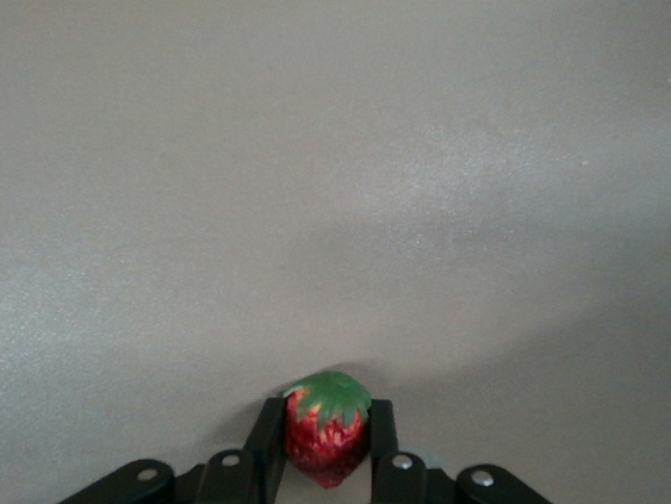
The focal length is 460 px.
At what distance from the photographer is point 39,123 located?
162 millimetres

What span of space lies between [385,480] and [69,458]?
0.11 metres

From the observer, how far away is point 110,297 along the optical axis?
15.9cm

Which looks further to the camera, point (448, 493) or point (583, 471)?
point (583, 471)

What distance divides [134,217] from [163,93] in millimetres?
45

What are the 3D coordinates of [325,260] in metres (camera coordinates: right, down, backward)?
(-0.003, 0.003, -0.166)

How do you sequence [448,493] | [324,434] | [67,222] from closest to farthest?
[448,493], [324,434], [67,222]

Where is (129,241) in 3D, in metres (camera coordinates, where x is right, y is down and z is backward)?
(-0.070, -0.004, -0.161)

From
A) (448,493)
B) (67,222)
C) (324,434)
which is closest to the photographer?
(448,493)

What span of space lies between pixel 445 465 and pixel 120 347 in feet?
0.40

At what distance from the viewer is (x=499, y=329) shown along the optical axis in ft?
0.55

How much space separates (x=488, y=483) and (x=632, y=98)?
0.16 metres

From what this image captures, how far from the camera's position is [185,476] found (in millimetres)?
119

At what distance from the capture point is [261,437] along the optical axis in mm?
132

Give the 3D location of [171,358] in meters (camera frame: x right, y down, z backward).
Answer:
(-0.056, 0.036, -0.158)

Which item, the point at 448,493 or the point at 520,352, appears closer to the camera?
the point at 448,493

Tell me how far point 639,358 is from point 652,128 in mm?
92

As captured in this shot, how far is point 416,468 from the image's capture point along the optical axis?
0.11 meters

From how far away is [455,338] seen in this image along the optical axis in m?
0.17

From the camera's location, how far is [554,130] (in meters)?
0.18

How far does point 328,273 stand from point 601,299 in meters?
0.11

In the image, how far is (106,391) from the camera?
156 mm

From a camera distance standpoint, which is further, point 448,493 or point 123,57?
point 123,57
